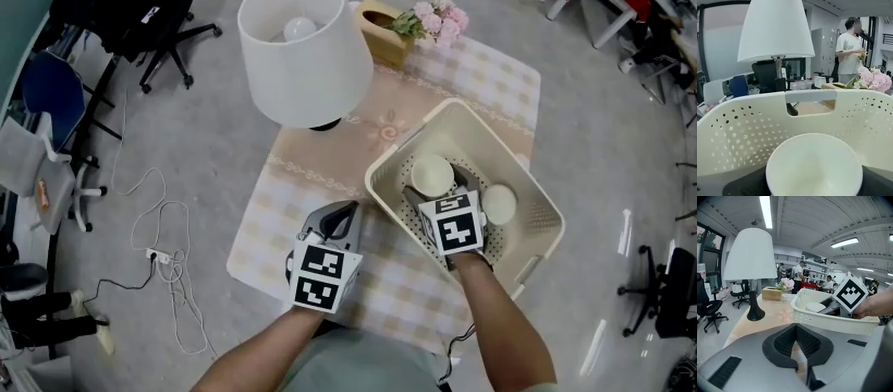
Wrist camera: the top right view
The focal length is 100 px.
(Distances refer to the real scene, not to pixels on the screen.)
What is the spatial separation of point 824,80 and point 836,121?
1.743 meters

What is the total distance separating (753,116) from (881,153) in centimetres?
21.5

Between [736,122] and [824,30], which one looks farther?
[824,30]

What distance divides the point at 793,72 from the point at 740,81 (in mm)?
1678

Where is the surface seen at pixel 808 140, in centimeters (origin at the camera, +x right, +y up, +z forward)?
(1.2, -4.1, 8.5)

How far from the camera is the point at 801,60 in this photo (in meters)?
3.161

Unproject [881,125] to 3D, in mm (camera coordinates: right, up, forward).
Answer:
(143, -40, 116)

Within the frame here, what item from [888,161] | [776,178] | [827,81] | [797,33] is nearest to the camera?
[776,178]

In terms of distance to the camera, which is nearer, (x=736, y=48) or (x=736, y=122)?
(x=736, y=122)

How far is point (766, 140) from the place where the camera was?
0.142 metres

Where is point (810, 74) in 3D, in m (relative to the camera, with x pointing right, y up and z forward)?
(0.460, 0.720, 2.962)

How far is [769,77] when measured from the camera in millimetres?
1847

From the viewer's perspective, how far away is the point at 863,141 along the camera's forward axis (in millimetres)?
147

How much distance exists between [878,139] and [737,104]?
227 mm

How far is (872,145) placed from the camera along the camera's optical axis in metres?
0.126

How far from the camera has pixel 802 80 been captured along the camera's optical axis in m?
2.676

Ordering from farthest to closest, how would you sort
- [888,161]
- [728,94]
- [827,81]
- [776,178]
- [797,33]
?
[728,94], [827,81], [797,33], [888,161], [776,178]

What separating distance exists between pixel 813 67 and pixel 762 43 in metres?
2.806

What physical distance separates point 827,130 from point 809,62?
301.5 centimetres

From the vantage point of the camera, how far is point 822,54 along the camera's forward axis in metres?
2.470

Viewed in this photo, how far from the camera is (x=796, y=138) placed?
0.289 ft

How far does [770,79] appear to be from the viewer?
1860mm

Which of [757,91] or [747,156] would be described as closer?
[747,156]
